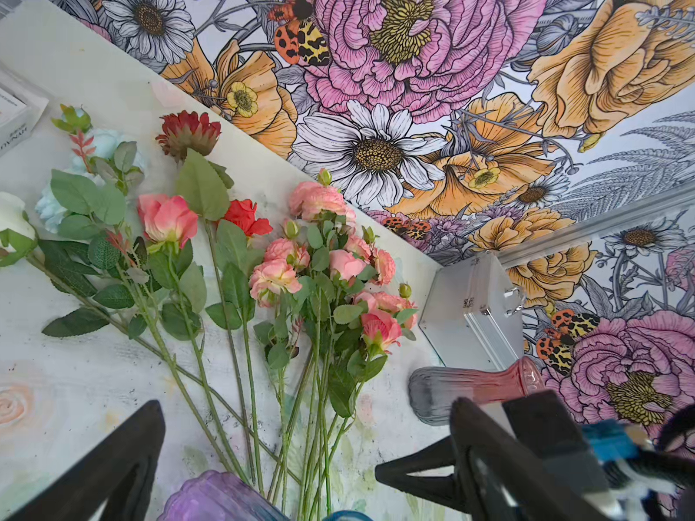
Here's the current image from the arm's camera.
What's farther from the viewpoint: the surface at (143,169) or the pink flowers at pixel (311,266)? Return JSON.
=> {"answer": "pink flowers at pixel (311,266)"}
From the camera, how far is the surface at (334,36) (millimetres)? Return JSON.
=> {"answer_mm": 432}
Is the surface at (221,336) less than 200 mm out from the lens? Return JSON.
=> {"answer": false}
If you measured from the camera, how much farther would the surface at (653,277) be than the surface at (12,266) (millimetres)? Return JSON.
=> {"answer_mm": 508}
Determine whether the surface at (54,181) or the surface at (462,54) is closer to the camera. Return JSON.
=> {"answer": "surface at (54,181)"}
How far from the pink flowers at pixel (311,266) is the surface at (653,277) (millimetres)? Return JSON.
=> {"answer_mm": 790}
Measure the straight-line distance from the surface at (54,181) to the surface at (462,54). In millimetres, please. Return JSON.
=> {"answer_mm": 556}
